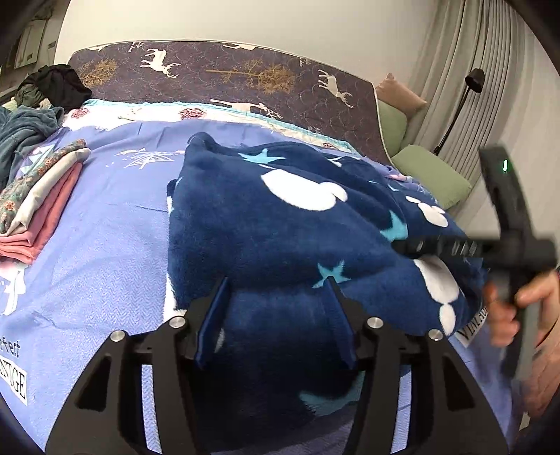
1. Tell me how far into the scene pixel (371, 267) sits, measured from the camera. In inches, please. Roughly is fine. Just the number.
6
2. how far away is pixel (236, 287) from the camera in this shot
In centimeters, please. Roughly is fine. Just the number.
11
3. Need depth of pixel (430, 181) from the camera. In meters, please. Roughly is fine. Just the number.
0.99
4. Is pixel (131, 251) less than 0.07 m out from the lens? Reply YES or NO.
NO
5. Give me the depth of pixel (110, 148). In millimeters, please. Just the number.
410
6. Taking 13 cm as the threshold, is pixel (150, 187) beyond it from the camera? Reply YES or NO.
YES
